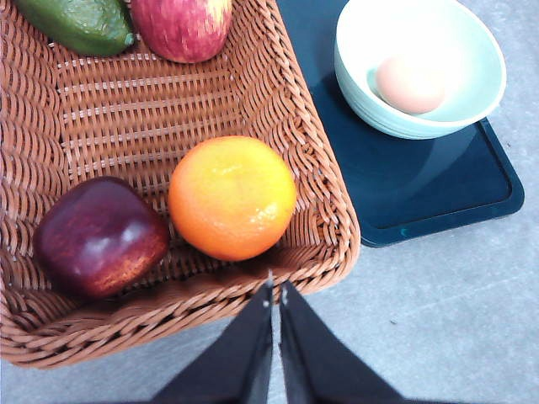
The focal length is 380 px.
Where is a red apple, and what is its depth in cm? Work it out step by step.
Location: (186, 31)
Edge pixels: (139, 31), (227, 31)
Apparent size = 227 - 139 = 88 px
Real size ≈ 6.2 cm
Distance = focal length × real size / apparent size = 380 × 6.2 / 88 = 26.8 cm
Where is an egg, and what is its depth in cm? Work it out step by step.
Location: (410, 79)
Edge pixels: (376, 83), (445, 83)
Apparent size = 445 - 376 = 69 px
Real size ≈ 6.2 cm
Distance = focal length × real size / apparent size = 380 × 6.2 / 69 = 34.1 cm
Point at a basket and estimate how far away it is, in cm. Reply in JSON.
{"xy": [122, 115], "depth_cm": 28.5}
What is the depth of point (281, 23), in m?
0.275
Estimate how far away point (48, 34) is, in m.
0.274
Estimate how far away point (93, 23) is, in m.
0.260
